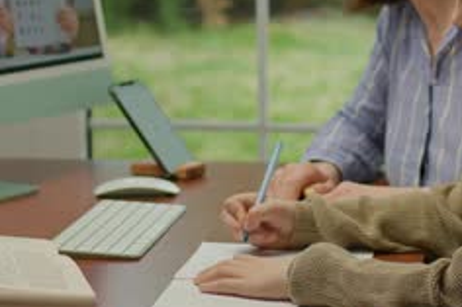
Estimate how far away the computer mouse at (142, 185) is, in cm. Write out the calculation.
Edges: (93, 189), (180, 188)
Actual size: about 12.7 cm
Size in the image = sqrt((180 - 93)^2 + (189 - 188)^2) = 87 px
Focal length: about 1500 px
Distance = focal length * actual size / size in the image = 1500 * 12.7 / 87 = 219.0 cm
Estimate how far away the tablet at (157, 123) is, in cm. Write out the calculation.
Edges: (121, 81), (181, 168)
Actual size: about 16.5 cm
Size in the image = sqrt((181 - 121)^2 + (168 - 81)^2) = 106 px
Distance = focal length * actual size / size in the image = 1500 * 16.5 / 106 = 233.5 cm
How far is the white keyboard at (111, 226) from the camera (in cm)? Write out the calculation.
Edges: (54, 242), (185, 206)
Actual size: about 17.7 cm
Size in the image = sqrt((185 - 54)^2 + (242 - 206)^2) = 136 px
Distance = focal length * actual size / size in the image = 1500 * 17.7 / 136 = 195.2 cm
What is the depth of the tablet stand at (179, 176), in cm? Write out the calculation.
Edges: (129, 170), (206, 171)
Actual size: about 11.8 cm
Size in the image = sqrt((206 - 129)^2 + (171 - 170)^2) = 77 px
Distance = focal length * actual size / size in the image = 1500 * 11.8 / 77 = 229.9 cm
